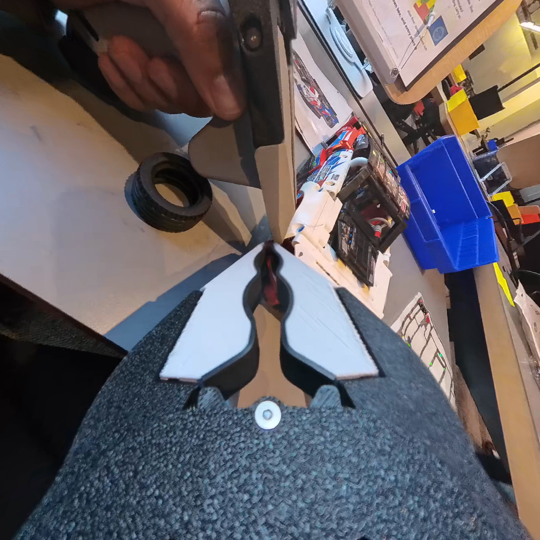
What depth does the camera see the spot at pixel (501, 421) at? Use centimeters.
30.5 centimeters.
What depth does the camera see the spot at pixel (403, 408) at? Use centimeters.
5.7 centimeters.
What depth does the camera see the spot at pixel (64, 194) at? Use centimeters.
11.6 centimeters.
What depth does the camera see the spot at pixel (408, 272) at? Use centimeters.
37.9 centimeters.
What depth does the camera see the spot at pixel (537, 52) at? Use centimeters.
367.4 centimeters.
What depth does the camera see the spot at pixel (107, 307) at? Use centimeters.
11.4 centimeters.
